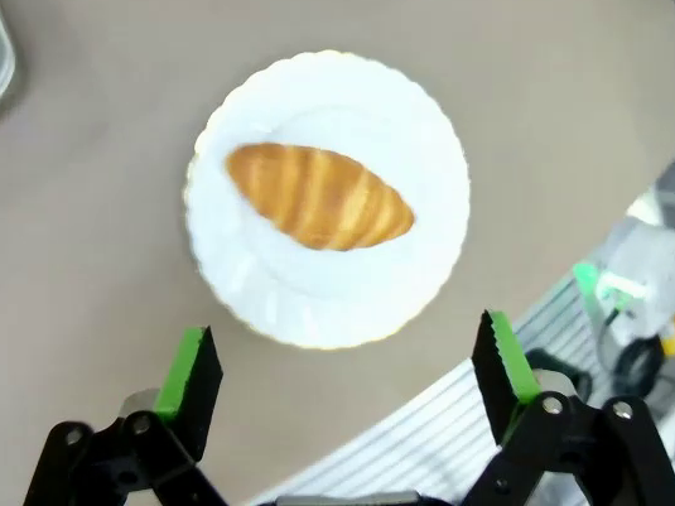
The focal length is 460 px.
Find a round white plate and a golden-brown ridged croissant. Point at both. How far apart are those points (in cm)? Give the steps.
Round white plate: at (411, 266), depth ≈ 36.2 cm
Golden-brown ridged croissant: at (319, 197), depth ≈ 30.6 cm
Difference across the image ≈ 9.3 cm
Depth difference = 36.2 − 30.6 = 5.6 cm
Total distance = √(difference across the image² + depth difference²) = √(9.3² + 5.6²) = 10.9 cm
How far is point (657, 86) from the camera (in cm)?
45.2
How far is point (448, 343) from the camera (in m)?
0.394
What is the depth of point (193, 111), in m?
0.320
